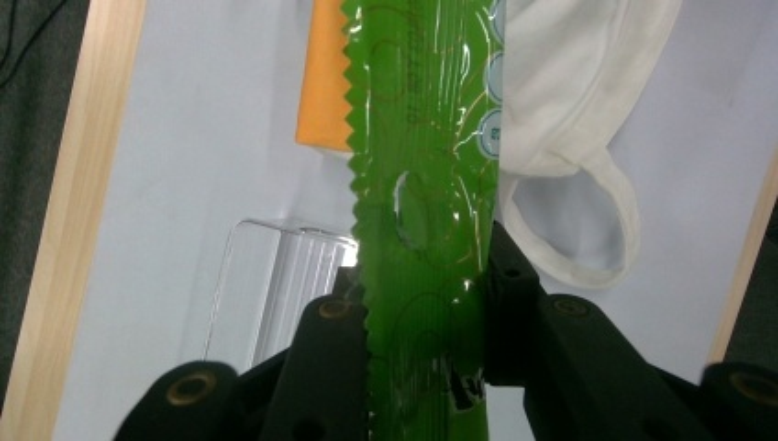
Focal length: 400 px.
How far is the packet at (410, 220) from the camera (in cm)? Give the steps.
Real size ≈ 2.7 cm
Edge pixels: (356, 220), (490, 220)
Size in pixels = 490 − 356 = 134 px
Distance from the camera = focal length × real size ÷ size in pixels = 400 × 2.7 ÷ 134 = 8.1 cm
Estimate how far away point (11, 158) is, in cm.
111.0
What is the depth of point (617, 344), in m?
0.063
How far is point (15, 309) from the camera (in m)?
1.131
